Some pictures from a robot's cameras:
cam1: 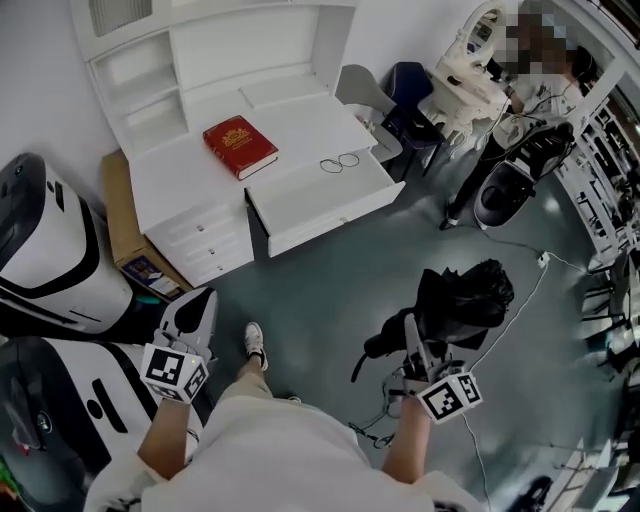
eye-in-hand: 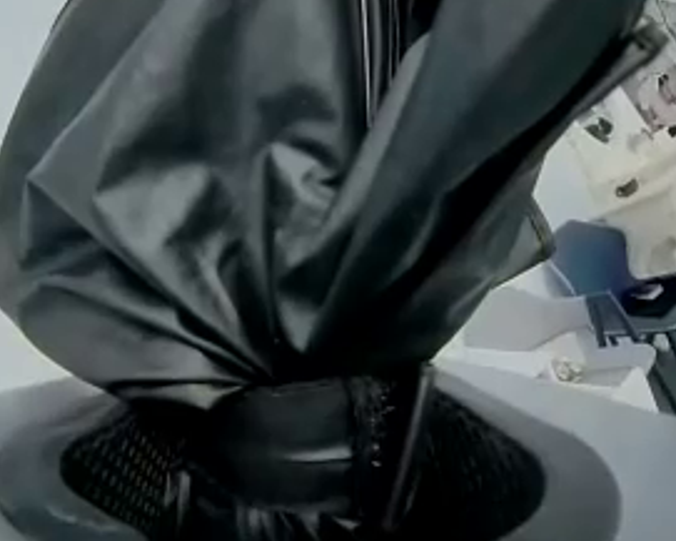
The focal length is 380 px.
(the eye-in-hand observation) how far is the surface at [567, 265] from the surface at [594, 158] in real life About 0.69 m.
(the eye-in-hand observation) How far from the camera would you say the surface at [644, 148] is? About 1.68 m.
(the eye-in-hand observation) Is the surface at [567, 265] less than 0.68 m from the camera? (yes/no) No.
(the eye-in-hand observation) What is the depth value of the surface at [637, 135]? About 1.76 m.
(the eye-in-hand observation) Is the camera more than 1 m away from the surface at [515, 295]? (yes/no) Yes.
